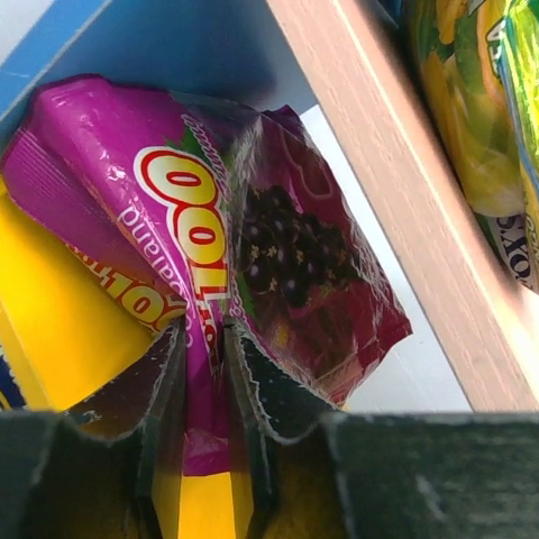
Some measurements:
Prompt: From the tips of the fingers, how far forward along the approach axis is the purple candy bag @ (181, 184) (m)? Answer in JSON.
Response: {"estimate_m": 0.04}

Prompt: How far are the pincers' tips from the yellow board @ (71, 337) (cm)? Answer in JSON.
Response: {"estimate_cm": 6}

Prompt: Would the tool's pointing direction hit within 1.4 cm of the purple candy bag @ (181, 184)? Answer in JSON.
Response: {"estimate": false}

